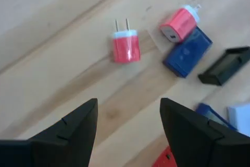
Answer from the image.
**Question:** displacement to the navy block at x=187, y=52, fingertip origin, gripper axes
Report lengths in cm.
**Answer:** 7.9 centimeters to the right, 1.1 centimeters up and 10.8 centimeters forward

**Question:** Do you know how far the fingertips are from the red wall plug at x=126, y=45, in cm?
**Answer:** 8.9 centimeters

